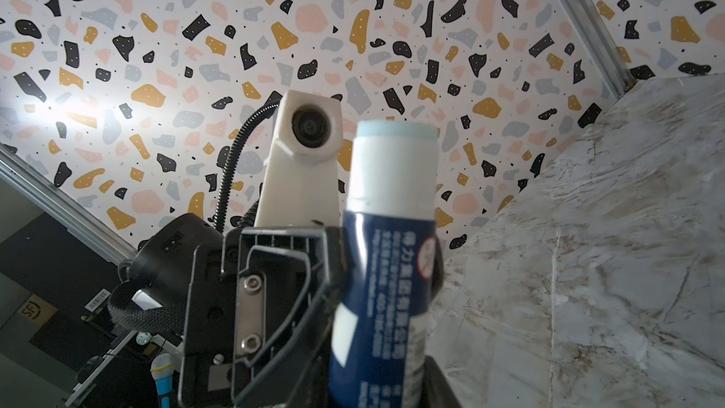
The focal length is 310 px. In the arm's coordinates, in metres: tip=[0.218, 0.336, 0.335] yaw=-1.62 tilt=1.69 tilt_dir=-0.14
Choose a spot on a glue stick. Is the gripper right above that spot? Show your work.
Glue stick: pixel (380, 323)
Spot straight below the gripper: (368, 373)
Error right in the image: about 0.021 m
Error up in the image: about -0.012 m (as if seen from straight overhead; perspective puts the point's pixel above the landing spot)
Image right, in the arm's axes = (cos(yaw), sin(yaw)) = (cos(-1.62), sin(-1.62)) = (-0.049, -0.999)
Image up, in the arm's axes = (-sin(yaw), cos(yaw)) = (0.999, -0.049)
Move = error right * image right + error up * image up = 0.021 * (-0.049, -0.999) + (-0.012) * (0.999, -0.049) = (-0.013, -0.020) m
Target = tip + move = (0.218, 0.336) + (-0.013, -0.020) = (0.205, 0.316) m
Length of the move = sqrt((-0.013)^2 + (-0.020)^2) = 0.024 m
Lined up (within 0.02 m)? 0.024 >= 0.02, so no
